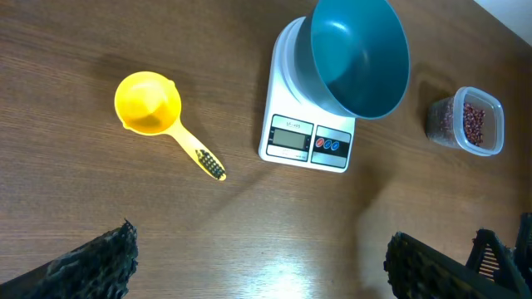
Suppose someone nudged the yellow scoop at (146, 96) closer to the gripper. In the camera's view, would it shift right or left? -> right
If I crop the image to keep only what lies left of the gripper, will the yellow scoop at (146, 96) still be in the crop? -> yes
